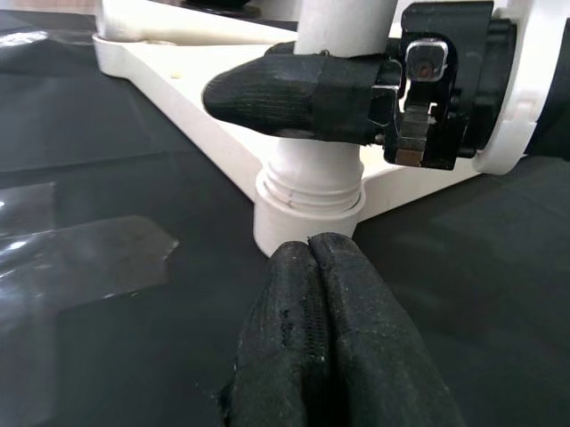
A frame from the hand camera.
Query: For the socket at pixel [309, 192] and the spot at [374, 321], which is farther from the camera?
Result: socket at pixel [309, 192]
